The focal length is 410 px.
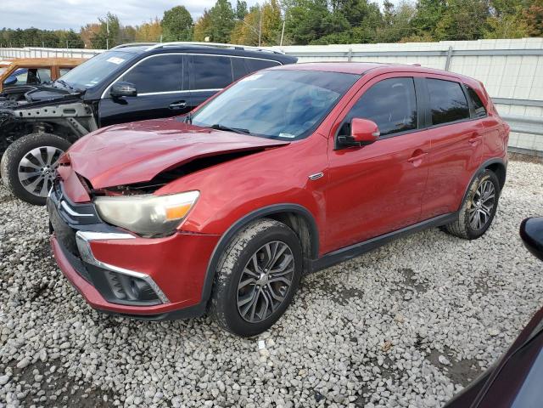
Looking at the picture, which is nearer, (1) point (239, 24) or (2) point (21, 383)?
(2) point (21, 383)

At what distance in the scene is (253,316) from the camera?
2.69 m

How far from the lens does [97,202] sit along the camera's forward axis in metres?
2.38

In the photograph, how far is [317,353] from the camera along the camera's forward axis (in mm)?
2715

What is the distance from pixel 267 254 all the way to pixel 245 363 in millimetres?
698

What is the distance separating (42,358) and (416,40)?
44.7 meters

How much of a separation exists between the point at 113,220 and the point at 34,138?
3179mm

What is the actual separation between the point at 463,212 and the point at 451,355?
1.97m

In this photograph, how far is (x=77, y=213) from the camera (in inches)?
96.9

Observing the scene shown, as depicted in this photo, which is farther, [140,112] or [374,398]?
[140,112]

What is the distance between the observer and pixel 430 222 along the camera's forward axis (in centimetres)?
390

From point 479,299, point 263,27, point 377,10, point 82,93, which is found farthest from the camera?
point 263,27

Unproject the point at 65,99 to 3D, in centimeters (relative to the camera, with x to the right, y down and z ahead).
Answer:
(-251, -128, 496)

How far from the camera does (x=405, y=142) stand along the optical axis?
3393 mm

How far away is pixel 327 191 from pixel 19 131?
14.1ft

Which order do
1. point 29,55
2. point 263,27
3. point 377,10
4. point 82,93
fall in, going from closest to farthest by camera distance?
1. point 82,93
2. point 29,55
3. point 377,10
4. point 263,27

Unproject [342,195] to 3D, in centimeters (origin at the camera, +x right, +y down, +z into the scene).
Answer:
(52, -6, 297)

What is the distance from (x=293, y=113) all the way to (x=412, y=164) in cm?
114

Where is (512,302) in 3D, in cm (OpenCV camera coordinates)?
(203, 83, 343)

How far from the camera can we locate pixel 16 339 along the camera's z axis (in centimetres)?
265

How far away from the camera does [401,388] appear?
2461mm

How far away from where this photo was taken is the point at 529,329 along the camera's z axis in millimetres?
1416

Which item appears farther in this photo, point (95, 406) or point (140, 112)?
point (140, 112)
